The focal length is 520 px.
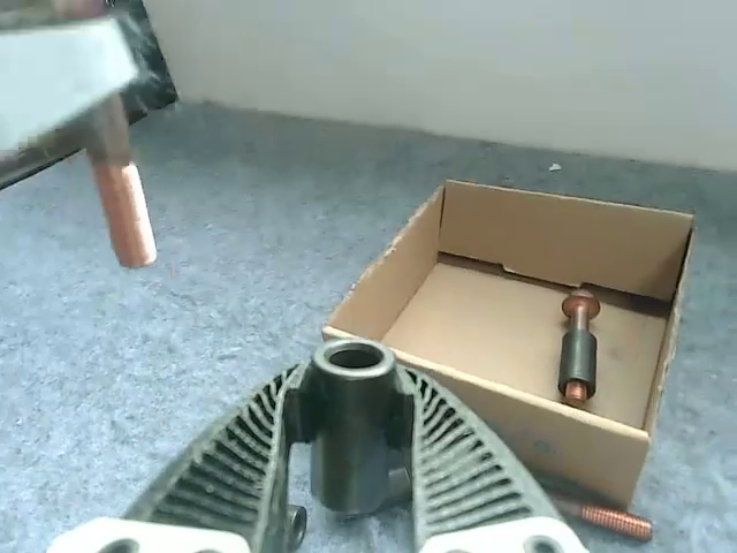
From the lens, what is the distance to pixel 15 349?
36.9cm

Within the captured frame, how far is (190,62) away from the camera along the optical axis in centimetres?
67.8

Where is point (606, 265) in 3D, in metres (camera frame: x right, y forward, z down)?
(0.134, 0.310, -0.007)

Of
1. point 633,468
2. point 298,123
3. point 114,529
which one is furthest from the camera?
point 298,123

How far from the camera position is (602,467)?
8.32 inches

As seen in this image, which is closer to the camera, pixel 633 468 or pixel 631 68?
pixel 633 468

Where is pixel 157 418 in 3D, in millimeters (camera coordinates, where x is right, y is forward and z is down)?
(-129, 300, 82)

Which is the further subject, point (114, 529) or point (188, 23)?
point (188, 23)

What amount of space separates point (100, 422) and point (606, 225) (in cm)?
31.7

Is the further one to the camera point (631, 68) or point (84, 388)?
point (631, 68)

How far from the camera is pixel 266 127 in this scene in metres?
0.618

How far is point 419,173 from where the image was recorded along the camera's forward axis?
1.568 feet

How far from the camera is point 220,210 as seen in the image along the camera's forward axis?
481 millimetres

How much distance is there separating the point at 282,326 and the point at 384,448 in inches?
9.40

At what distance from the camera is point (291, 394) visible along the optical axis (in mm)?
112

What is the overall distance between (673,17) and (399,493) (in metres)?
0.369

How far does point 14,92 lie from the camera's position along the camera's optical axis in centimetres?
8.8

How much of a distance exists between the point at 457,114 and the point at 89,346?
37.5 cm

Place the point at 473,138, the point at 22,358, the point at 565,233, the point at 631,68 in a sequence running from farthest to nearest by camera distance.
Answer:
the point at 473,138 → the point at 631,68 → the point at 22,358 → the point at 565,233

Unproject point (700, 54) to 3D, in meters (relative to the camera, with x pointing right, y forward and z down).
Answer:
(0.228, 0.371, -0.159)

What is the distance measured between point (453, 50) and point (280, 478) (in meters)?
0.458

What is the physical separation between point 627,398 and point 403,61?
1.240 feet

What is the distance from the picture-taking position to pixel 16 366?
13.95 inches
